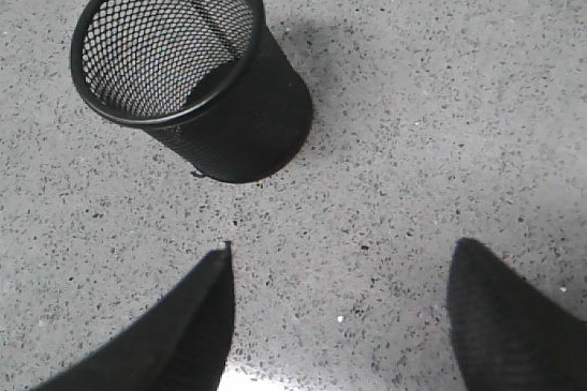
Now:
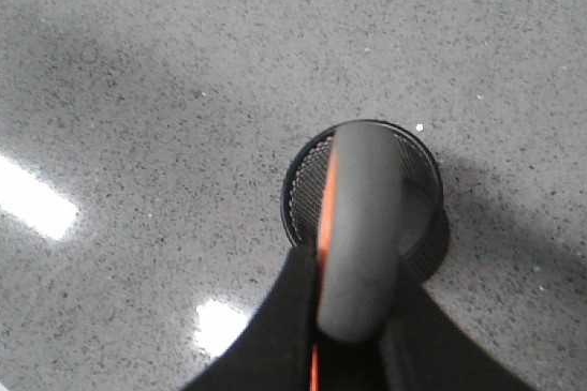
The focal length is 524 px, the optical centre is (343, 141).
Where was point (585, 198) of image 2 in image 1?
[443, 25]
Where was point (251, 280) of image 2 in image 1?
[93, 216]
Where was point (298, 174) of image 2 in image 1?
[90, 37]
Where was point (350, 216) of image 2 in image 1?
moved
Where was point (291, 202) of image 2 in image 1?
[84, 69]
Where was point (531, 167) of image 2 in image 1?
[383, 10]
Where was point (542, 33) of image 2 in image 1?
out of view
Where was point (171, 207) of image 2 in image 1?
out of view
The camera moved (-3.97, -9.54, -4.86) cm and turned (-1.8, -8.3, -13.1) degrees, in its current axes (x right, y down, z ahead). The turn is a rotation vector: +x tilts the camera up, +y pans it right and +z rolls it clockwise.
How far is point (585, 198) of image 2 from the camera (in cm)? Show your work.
Same point in image 1: (443, 25)
Lens distortion: small
Without the rotation = (443, 25) rotated by (1.8, 8.3, 13.1) degrees = (552, 38)
Shift in y = 38 - 198 = -160 px
Pixels from centre = 38 - 141 = -103 px
Depth = (focal length * move down - pixels from centre * move ahead) / shift = (524 * (-9.54) - (-103) * (-4.86)) / (-160) = (-4998.96 - 500.58) / (-160) = -5499.54 / (-160) = 34.4 cm
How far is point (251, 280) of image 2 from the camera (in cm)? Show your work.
Same point in image 1: (93, 216)
Lens distortion: small
Without the rotation = (93, 216) rotated by (1.8, 8.3, 13.1) degrees = (173, 149)
Shift in y = 149 - 280 = -131 px
Pixels from centre = 149 - 141 = 8 px
Depth = (focal length * move down - pixels from centre * move ahead) / shift = (524 * (-9.54) - 8 * (-4.86)) / (-131) = (-4998.96 - (-38.88)) / (-131) = -4960.08 / (-131) = 37.9 cm
